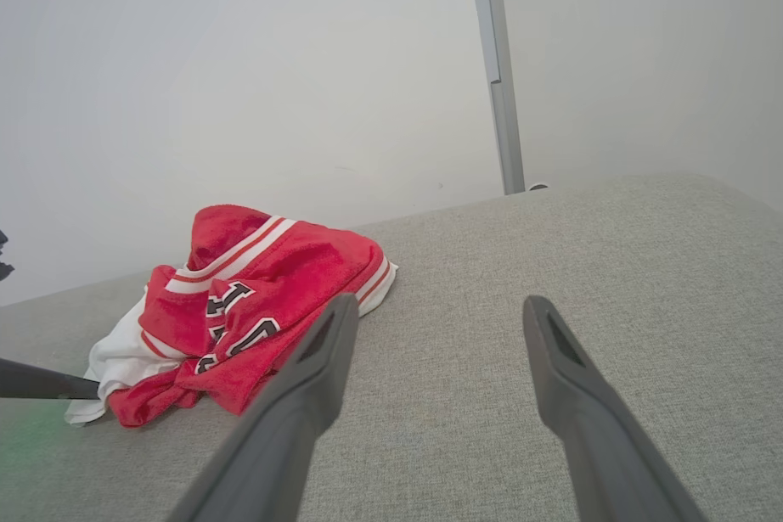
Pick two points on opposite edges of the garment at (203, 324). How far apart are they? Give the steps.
Physical span ≈ 22.3 cm
Edges: (75, 424), (327, 228)
Span in pixels = √((327 − 75)² + (424 − 228)²) = 319 px
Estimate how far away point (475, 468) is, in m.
0.21
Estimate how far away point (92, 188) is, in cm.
66.0
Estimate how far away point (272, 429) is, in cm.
7.0
